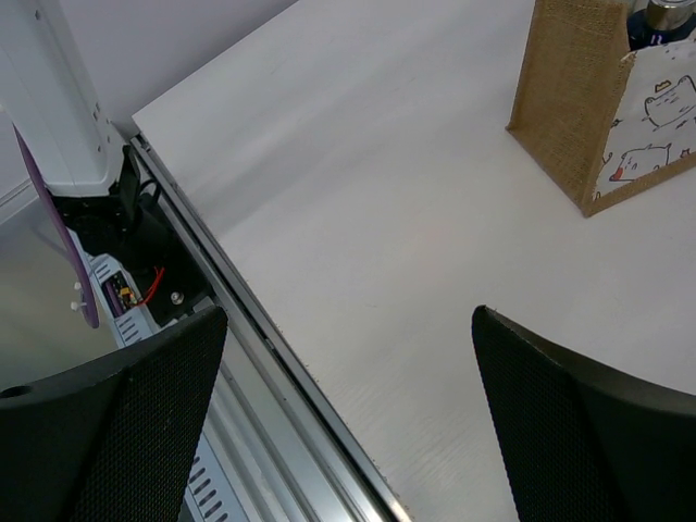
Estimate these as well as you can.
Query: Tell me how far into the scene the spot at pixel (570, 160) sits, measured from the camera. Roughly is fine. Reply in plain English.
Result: About 0.39 meters.
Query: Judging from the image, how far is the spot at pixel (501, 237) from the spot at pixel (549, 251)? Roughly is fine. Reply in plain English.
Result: It comes to 0.04 meters.
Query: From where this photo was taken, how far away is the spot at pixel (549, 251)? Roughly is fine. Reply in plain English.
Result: Somewhere near 0.39 meters.
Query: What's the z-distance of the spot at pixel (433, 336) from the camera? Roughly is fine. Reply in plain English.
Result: The depth is 0.38 meters.
